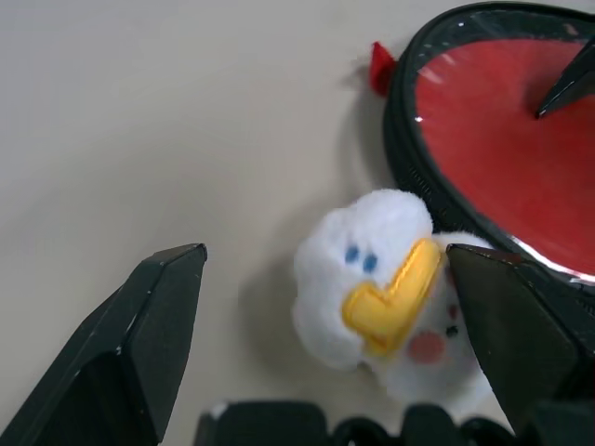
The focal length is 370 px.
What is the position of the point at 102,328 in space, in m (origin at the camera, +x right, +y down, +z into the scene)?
(-0.033, 0.017, 0.062)

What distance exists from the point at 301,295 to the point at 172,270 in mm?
41

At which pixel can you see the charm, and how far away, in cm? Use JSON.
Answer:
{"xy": [381, 280], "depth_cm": 9.9}

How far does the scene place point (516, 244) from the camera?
0.123 metres

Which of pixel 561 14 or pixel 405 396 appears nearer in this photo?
pixel 405 396

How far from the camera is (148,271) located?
0.242ft

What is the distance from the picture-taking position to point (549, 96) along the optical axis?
0.532 ft

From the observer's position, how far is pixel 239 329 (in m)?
0.114

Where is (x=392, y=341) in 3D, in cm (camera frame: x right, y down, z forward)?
(2.5, 3.0, 9.7)

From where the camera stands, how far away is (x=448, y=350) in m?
0.098

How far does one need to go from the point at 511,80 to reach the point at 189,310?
18.1 cm

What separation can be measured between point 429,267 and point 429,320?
14mm

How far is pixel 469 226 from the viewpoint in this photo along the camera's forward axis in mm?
127

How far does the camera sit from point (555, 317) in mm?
64

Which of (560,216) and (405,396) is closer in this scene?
(405,396)

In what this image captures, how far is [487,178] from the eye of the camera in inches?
5.64

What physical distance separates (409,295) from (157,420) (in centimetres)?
6.6

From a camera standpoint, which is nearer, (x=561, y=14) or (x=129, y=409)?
(x=129, y=409)
